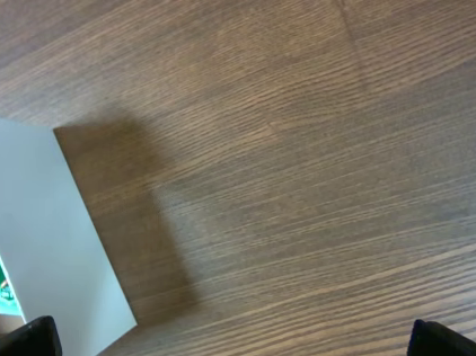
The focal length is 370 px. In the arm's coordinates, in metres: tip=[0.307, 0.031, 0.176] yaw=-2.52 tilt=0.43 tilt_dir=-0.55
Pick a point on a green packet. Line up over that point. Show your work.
Green packet: at (0, 302)
Going straight down, the gripper lands at: (288, 239)
Offset right in the image ≈ -0.235 m
Offset up in the image ≈ -0.057 m
Image right, in the arm's axes = (cos(yaw), sin(yaw)) = (cos(-2.52), sin(-2.52)) = (-0.813, -0.582)
Image up, in the arm's axes = (-sin(yaw), cos(yaw)) = (0.582, -0.813)
Move = offset right * image right + offset up * image up = -0.235 * (-0.813, -0.582) + (-0.057) * (0.582, -0.813) = (0.158, 0.183) m
Target = tip + move = (0.307, 0.031) + (0.158, 0.183) = (0.465, 0.214) m
Length of the move = sqrt(0.158^2 + 0.183^2) = 0.242 m
Lined up before moving (within 0.02 m)? 0.242 >= 0.02, so no
